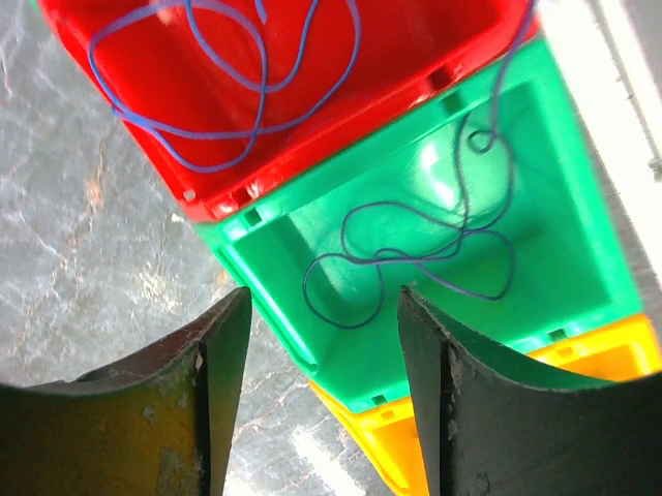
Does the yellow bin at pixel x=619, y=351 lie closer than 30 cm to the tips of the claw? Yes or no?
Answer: Yes.
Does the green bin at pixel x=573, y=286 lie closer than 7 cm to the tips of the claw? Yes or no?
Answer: No.
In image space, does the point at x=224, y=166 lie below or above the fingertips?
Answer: Above.
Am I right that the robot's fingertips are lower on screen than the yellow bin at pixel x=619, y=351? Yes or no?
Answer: No.
